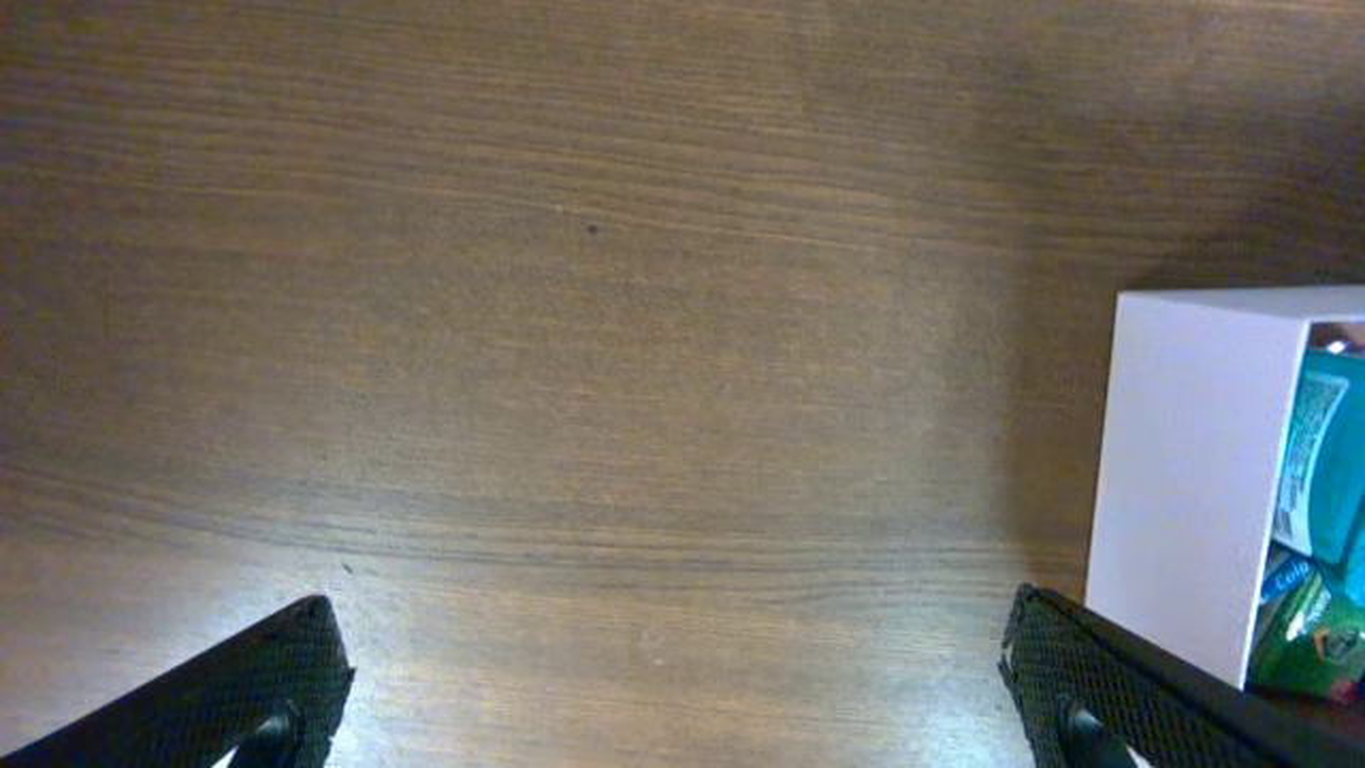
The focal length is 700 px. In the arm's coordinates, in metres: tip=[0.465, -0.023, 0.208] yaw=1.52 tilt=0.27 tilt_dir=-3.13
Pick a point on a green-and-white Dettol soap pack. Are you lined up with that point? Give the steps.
Green-and-white Dettol soap pack: at (1319, 515)
Spot straight below the gripper: (692, 370)
Offset right in the image ≈ 0.196 m
Offset up in the image ≈ -0.025 m
Image right, in the arm's axes = (cos(yaw), sin(yaw)) = (cos(1.52), sin(1.52)) = (0.051, 0.999)
Image up, in the arm's axes = (-sin(yaw), cos(yaw)) = (-0.999, 0.051)
Move = offset right * image right + offset up * image up = 0.196 * (0.051, 0.999) + (-0.025) * (-0.999, 0.051) = (0.035, 0.195) m
Goal = tip + move = (0.465, -0.023) + (0.035, 0.195) = (0.500, 0.172) m
Length of the move = sqrt(0.035^2 + 0.195^2) = 0.198 m
Lined up (within 0.02 m)? 0.198 >= 0.02, so no
